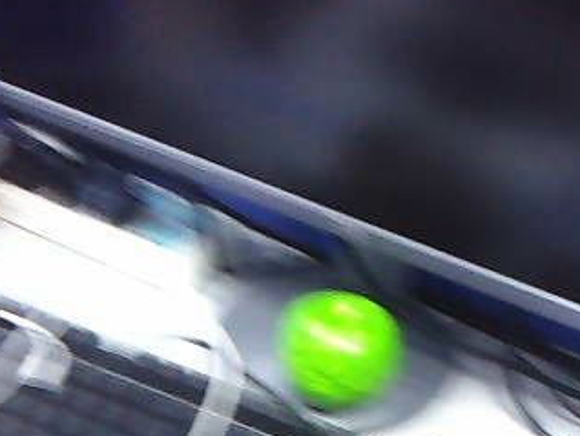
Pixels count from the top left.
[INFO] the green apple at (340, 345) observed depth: 0.543 metres
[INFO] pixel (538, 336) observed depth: 0.690 metres
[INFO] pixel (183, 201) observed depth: 0.761 metres
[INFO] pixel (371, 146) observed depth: 0.529 metres
